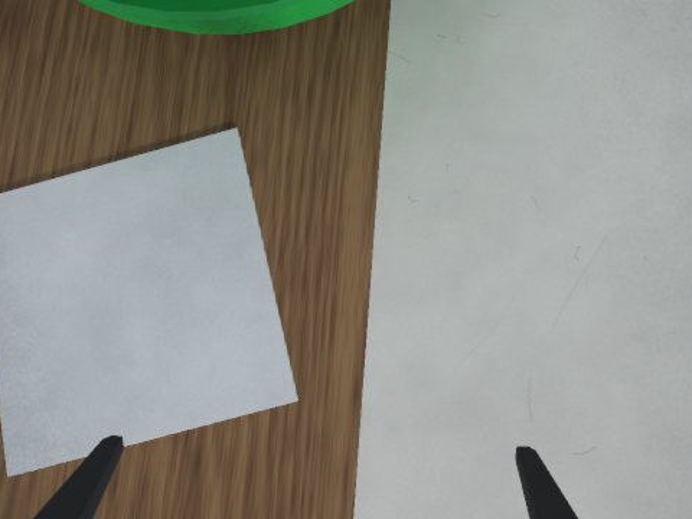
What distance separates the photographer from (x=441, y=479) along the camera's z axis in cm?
24.3

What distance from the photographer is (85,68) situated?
0.297 metres

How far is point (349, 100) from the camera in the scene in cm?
28.0

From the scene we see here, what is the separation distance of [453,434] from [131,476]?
0.365 ft

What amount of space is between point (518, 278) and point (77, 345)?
0.522 feet

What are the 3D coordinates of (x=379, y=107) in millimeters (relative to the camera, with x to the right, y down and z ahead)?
(13, -57, 277)

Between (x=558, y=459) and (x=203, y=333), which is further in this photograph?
(x=203, y=333)

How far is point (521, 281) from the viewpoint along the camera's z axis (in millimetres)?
255

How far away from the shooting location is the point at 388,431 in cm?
24.9

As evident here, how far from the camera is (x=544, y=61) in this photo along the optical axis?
0.274m

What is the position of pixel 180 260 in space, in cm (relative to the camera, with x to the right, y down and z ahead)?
(-6.0, 0.0, 27.0)

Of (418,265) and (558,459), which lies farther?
(418,265)

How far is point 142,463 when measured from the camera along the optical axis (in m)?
0.256

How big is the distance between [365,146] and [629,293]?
10.7 cm

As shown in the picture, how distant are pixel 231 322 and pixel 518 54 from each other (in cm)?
14.6

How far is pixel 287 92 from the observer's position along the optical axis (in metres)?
0.283
